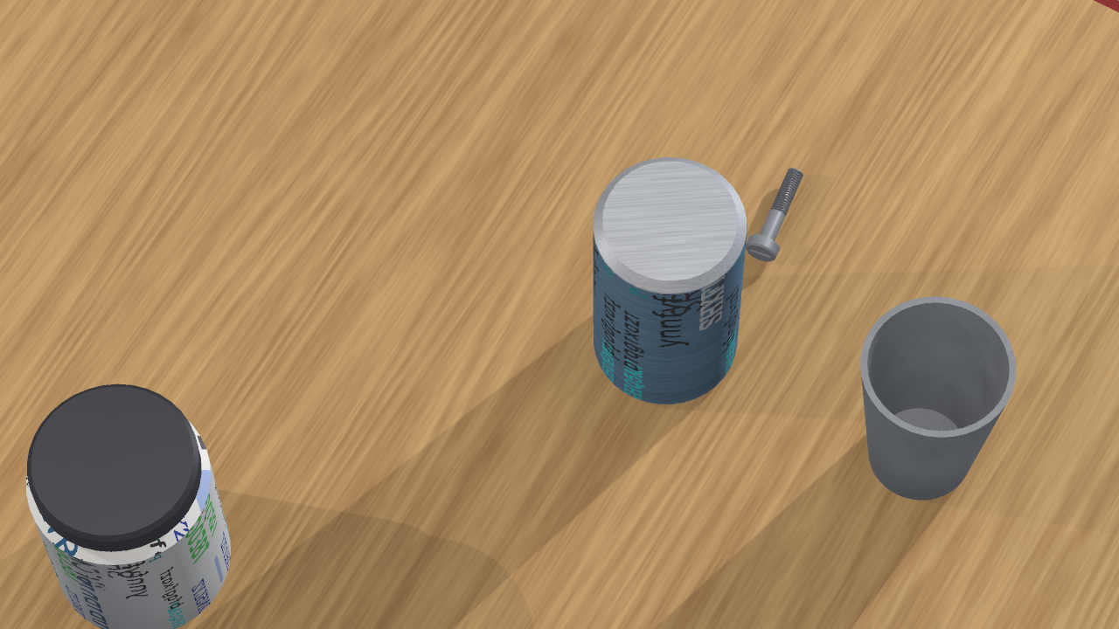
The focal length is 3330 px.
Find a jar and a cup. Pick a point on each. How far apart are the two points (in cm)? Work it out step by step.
Jar: at (128, 508), depth ≈ 137.9 cm
Cup: at (934, 390), depth ≈ 149.8 cm
Gap across the image ≈ 35.1 cm
Depth gap = 149.8 - 137.9 = 11.9 cm
Total distance = √(gap across the image² + depth gap²) = √(35.1² + 11.9²) = 37.1 cm
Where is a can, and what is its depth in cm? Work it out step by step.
Pixel: (667, 279)
Edge pixels: (594, 280), (742, 280)
Size in the image = 742 - 594 = 148 px
Physical size ≈ 6.4 cm
Distance from the camera = focal length · physical size / size in the image = 3330 · 6.4 / 148 = 144.0 cm
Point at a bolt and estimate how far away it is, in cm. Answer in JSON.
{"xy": [774, 219], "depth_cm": 154.8}
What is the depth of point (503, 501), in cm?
149.9
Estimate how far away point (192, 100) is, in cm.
159.2
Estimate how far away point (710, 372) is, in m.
1.499
